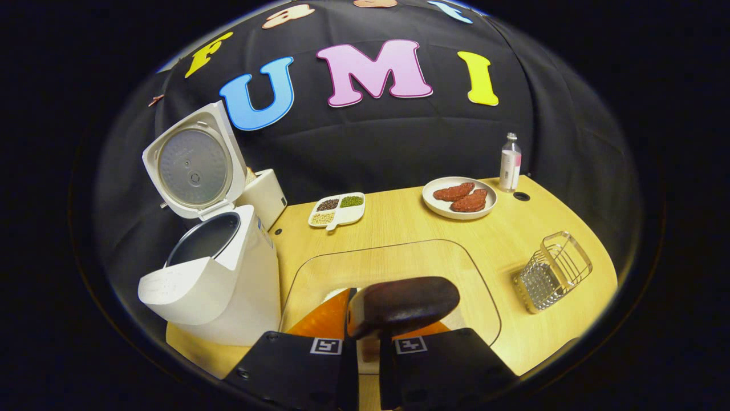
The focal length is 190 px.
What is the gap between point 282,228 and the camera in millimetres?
514

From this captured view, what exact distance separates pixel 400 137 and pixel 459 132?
234 mm

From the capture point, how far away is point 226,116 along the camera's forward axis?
221mm

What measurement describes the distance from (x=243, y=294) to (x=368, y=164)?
589mm

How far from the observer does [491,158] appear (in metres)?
0.613

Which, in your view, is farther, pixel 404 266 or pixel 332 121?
pixel 332 121

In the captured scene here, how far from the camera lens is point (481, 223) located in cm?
35.7

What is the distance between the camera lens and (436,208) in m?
0.416

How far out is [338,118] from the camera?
1.776 ft

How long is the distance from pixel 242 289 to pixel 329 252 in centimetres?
23.5

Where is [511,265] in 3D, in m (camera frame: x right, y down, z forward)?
(0.258, 0.110, 0.236)

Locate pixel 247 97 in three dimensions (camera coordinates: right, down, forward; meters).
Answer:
(-0.443, -0.477, 0.442)

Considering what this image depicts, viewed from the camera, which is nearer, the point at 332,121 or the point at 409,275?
the point at 409,275

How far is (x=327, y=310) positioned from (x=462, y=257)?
28.0cm

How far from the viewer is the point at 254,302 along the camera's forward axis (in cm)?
17.5

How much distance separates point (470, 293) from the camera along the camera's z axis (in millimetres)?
222

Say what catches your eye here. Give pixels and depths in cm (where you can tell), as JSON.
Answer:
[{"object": "small bottle", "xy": [510, 163], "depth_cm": 38.5}, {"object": "clear glass bowl", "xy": [485, 297]}, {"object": "worktop", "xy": [399, 222], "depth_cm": 43.1}, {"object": "rice cooker", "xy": [222, 285]}, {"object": "tilted wire basket", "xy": [552, 271]}, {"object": "wooden spoon", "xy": [402, 305], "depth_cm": 5.9}]

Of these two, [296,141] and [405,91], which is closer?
[405,91]
